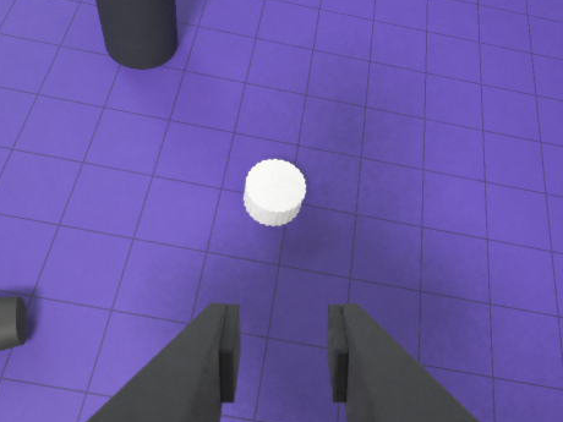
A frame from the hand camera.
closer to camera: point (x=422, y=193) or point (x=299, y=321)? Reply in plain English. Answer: Point (x=299, y=321), by the look of it.
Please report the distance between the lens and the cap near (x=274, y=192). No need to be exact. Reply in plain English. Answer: The depth is 20 centimeters.
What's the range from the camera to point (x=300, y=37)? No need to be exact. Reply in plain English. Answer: The depth is 25 centimeters.
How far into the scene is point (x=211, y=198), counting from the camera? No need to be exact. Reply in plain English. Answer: Estimated at 21 centimeters.
